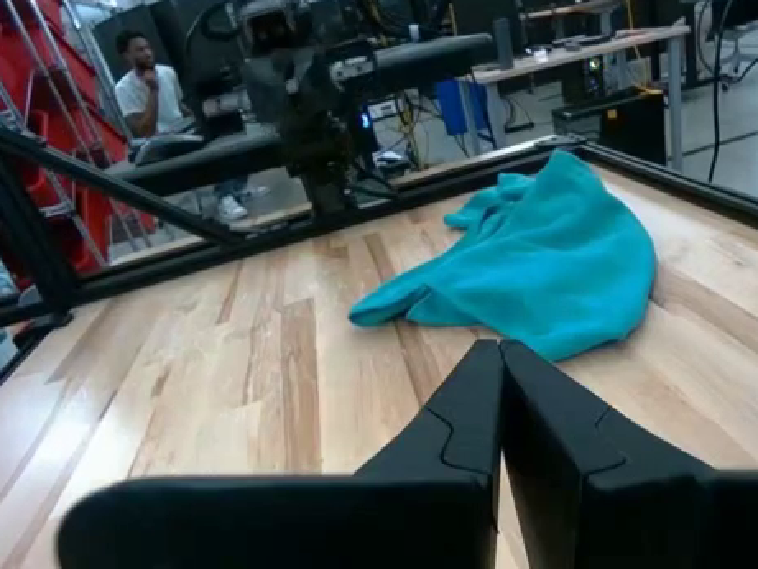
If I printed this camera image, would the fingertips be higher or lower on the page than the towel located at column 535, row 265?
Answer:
lower
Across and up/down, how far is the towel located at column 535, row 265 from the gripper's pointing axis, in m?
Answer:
0.056 metres right, 0.097 metres down
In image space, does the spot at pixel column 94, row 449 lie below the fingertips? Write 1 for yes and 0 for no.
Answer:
1
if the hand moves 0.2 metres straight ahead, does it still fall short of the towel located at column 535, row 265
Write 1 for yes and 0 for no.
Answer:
1
